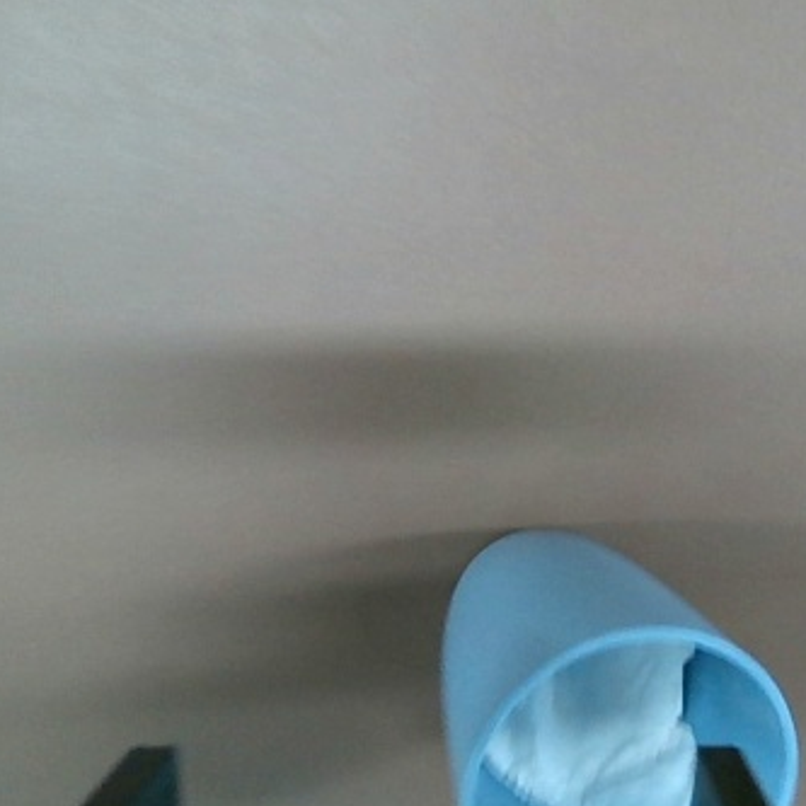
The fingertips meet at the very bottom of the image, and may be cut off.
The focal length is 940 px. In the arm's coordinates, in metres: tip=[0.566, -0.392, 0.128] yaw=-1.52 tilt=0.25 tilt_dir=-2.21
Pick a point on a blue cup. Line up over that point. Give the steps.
Blue cup: pixel (545, 599)
Going straight down, the gripper lands at: (376, 504)
Gap right in the picture: about 0.039 m
Gap up in the picture: about -0.007 m
Picture right, in the arm's axes = (cos(yaw), sin(yaw)) = (cos(-1.52), sin(-1.52)) = (0.051, -0.999)
Picture up, in the arm's axes = (-sin(yaw), cos(yaw)) = (0.999, 0.051)
Move = gap right * picture right + gap up * picture up = 0.039 * (0.051, -0.999) + (-0.007) * (0.999, 0.051) = (-0.005, -0.039) m
Target = tip + move = (0.566, -0.392) + (-0.005, -0.039) = (0.561, -0.431) m
Distance to move = sqrt((-0.005)^2 + (-0.039)^2) = 0.039 m
Lined up before the move (within 0.02 m)? 0.039 >= 0.02, so no
